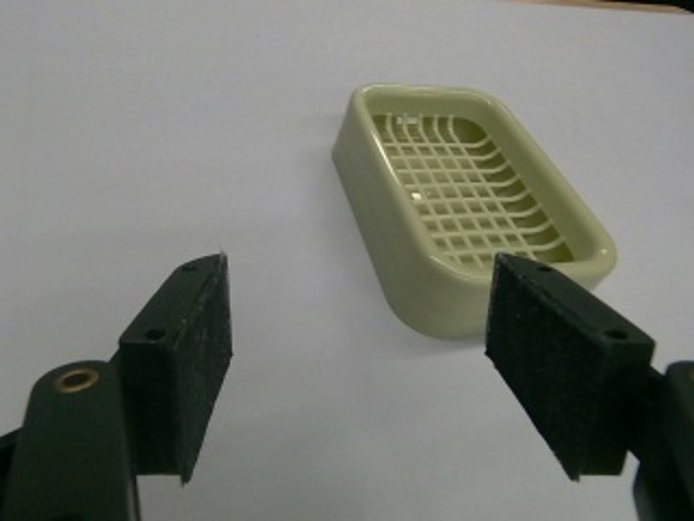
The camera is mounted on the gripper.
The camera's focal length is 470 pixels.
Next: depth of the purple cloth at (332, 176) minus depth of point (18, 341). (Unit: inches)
No purple cloth in view, so I can't say.
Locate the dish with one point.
(473, 205)
